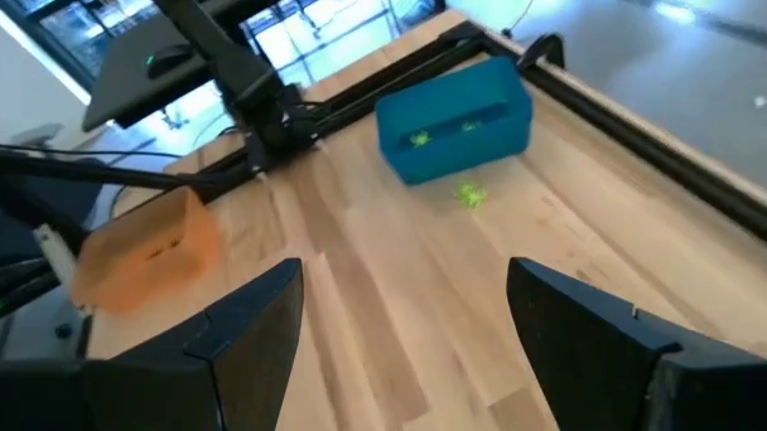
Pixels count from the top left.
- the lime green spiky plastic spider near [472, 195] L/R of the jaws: right
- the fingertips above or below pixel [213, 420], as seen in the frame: above
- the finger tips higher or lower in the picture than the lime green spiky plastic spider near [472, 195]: lower
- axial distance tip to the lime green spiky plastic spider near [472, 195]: 368 millimeters
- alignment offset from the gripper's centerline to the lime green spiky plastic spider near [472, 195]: 108 millimeters to the right / 108 millimeters down
